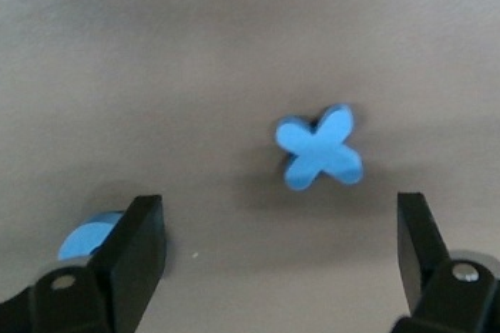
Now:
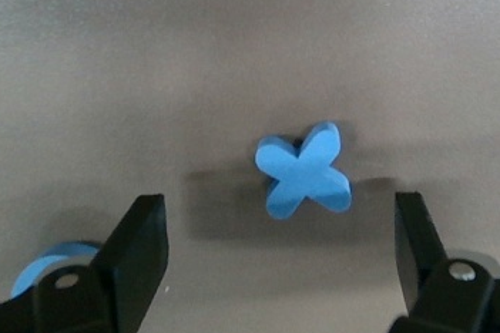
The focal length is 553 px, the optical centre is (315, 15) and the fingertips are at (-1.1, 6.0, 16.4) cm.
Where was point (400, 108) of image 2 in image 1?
[406, 92]
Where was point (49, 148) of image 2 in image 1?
[91, 127]
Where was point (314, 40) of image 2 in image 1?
[327, 31]
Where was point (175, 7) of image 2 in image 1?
[206, 1]
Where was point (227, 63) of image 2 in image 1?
[250, 51]
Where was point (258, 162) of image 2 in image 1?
[278, 140]
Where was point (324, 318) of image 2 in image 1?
[337, 283]
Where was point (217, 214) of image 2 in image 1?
[241, 185]
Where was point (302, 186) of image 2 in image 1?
[317, 161]
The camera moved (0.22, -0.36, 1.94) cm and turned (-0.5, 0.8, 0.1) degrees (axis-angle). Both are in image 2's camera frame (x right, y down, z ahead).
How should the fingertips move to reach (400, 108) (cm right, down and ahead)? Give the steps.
Same point in image 1: (406, 92)
Lens distortion: small
Without the rotation = (406, 92) rotated by (0.5, -0.8, -0.1) degrees = (398, 87)
Disparity in y = 87 - 108 = -21 px
Pixels from centre = 87 - 15 = 72 px
Depth = (focal length × move down - pixels from centre × move ahead) / disparity = (553 × (-0.36) - 72 × 1.94) / (-21) = (-199.08 - 139.68) / (-21) = -338.76 / (-21) = 16.1 cm
Right of the camera = (x - centre x) × depth / focal length = (400 - 315) × 16.1 / 553 = 2.5 cm
Down from the camera = (y - centre y) × depth / focal length = (108 - 15) × 16.1 / 553 = 2.7 cm
From the fingertips = (right, down, depth) - fingertips = (2.5, 2.7, 16.1) - (-1.1, 6.0, 16.4) = (3.6, -3.3, -0.3) cm
Is that point where the fingertips would close? no
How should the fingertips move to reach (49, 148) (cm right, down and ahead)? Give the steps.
Same point in image 1: (91, 127)
Lens distortion: small
Without the rotation = (91, 127) rotated by (0.5, -0.8, -0.1) degrees = (83, 123)
Disparity in x = 83 - 49 = 34 px
Pixels from centre = 83 - 315 = -232 px
Depth = (focal length × move right - pixels from centre × move ahead) / disparity = (553 × 0.22 - (-232) × 1.94) / 34 = (121.66 - (-450.08)) / 34 = 571.74 / 34 = 16.8 cm
Right of the camera = (x - centre x) × depth / focal length = (49 - 315) × 16.8 / 553 = -8.1 cm
Down from the camera = (y - centre y) × depth / focal length = (148 - 15) × 16.8 / 553 = 4.0 cm
From the fingertips = (right, down, depth) - fingertips = (-8.1, 4.0, 16.8) - (-1.1, 6.0, 16.4) = (-7.0, -2.0, 0.4) cm
Is that point where the fingertips would close? no
